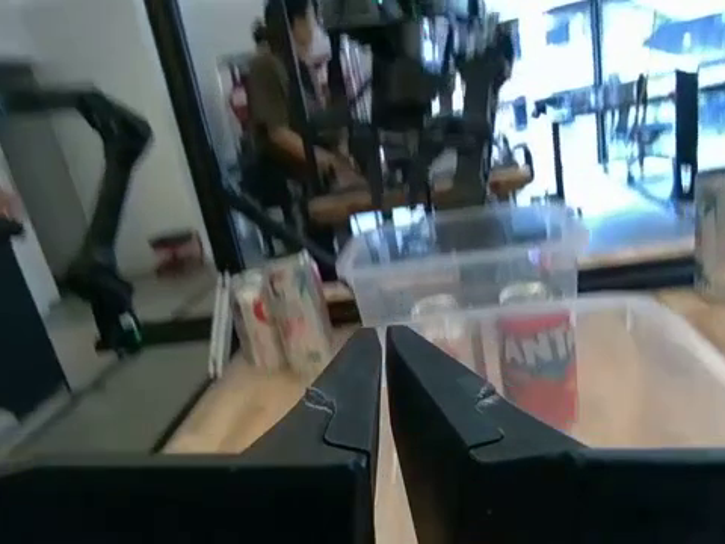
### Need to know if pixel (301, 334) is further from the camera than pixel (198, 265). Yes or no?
no

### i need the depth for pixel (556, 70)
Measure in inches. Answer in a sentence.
Pixel (556, 70) is at a depth of 146.9 in.

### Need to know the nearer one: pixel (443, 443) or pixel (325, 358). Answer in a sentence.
Measured from the camera, the closer of pixel (443, 443) and pixel (325, 358) is pixel (443, 443).

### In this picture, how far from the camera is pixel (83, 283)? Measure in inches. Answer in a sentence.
The depth of pixel (83, 283) is 29.1 in.

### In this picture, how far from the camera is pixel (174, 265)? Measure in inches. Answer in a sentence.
Seen from the camera, pixel (174, 265) lies at a depth of 175.1 in.

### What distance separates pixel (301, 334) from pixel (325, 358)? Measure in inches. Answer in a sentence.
Going straight from pixel (301, 334) to pixel (325, 358) covers 1.9 in.

